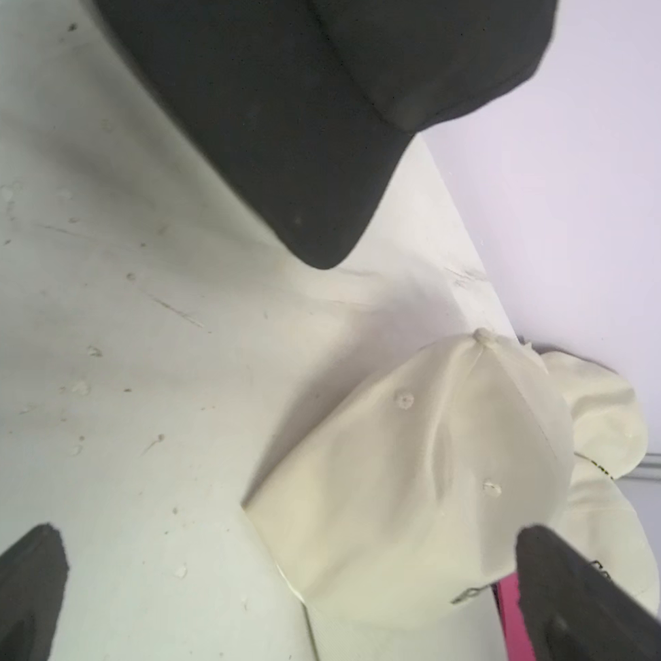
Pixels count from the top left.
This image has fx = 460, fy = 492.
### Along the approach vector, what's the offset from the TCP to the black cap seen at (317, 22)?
5.7 in

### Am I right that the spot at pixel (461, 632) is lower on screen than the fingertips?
yes

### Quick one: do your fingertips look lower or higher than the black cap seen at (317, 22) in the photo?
lower

